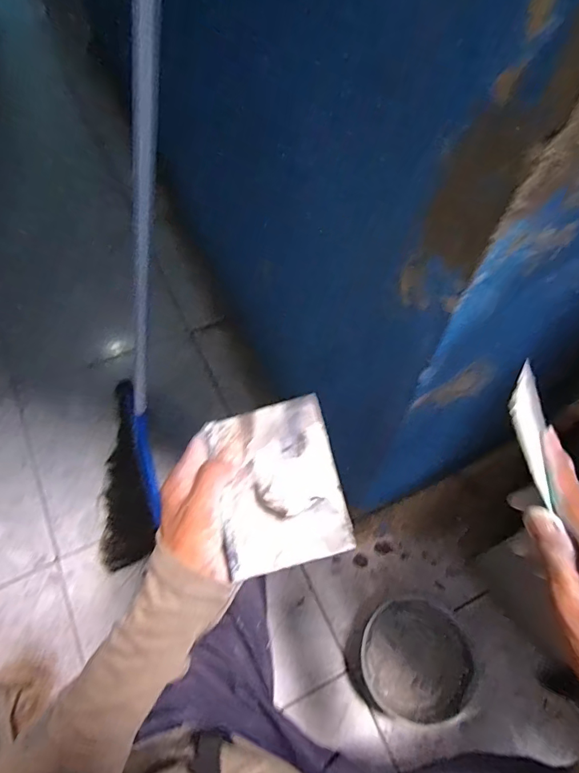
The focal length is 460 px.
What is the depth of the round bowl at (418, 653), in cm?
77.0
